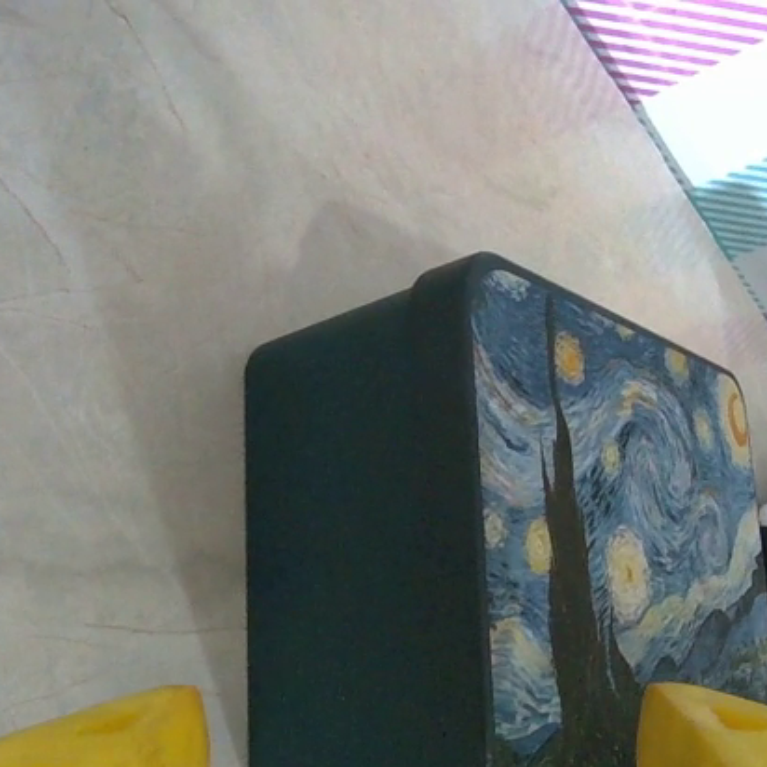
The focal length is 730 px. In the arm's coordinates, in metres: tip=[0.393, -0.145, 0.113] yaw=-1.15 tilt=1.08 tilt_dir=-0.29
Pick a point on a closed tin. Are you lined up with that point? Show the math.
Closed tin: at (391, 561)
Going straight down, the gripper lands at: (73, 700)
Gap right in the image ≈ 0.036 m
Gap up in the image ≈ 0.028 m
Image right, in the arm's axes = (cos(yaw), sin(yaw)) = (cos(-1.15), sin(-1.15)) = (0.408, -0.913)
Image up, in the arm's axes = (-sin(yaw), cos(yaw)) = (0.913, 0.408)
Move = gap right × image right + gap up × image up = 0.036 × (0.408, -0.913) + 0.028 × (0.913, 0.408) = (0.040, -0.021) m
Goal = tip + move = (0.393, -0.145) + (0.040, -0.021) = (0.433, -0.166) m
Length of the move = √(0.040² + (-0.021)²) = 0.045 m
Lined up (within 0.02 m)? 0.045 ≥ 0.02, so no
